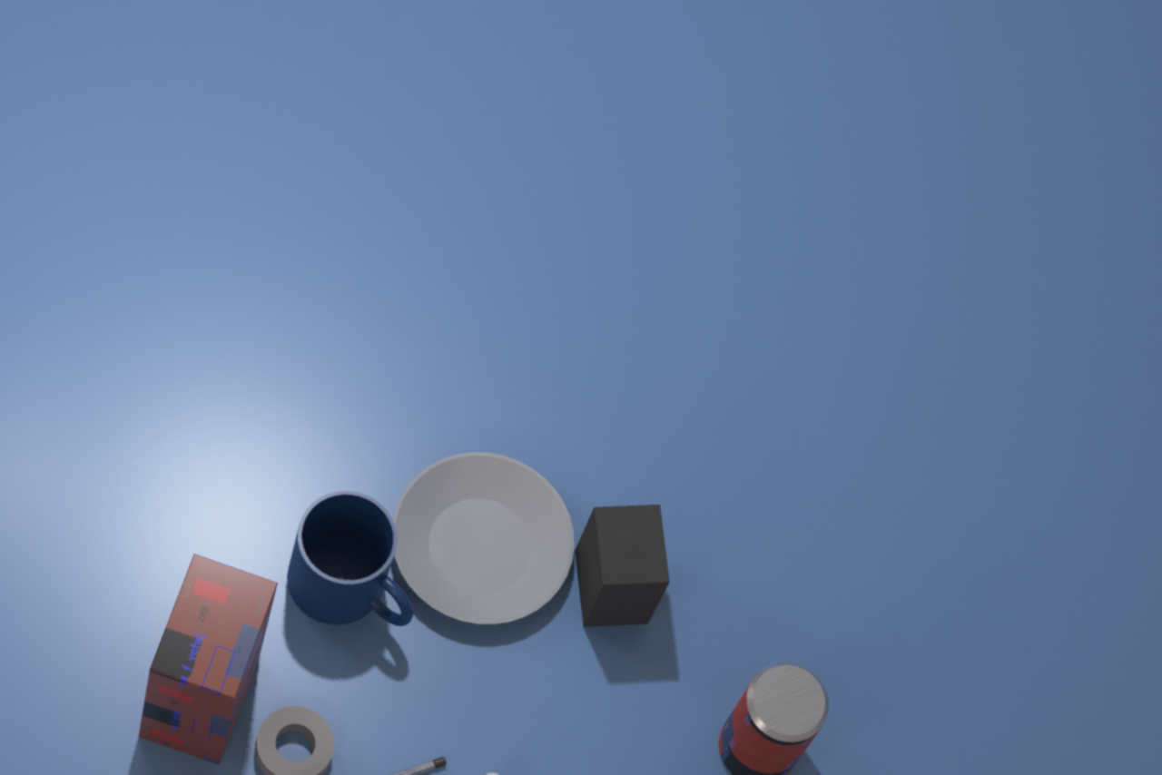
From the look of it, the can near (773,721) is 2.85 m from the camera.
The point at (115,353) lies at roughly 3.02 m from the camera.
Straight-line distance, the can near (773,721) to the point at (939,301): 0.49 m.
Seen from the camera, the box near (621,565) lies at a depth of 2.91 m.
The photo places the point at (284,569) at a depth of 2.97 m.
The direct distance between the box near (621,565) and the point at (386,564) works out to 0.19 m.
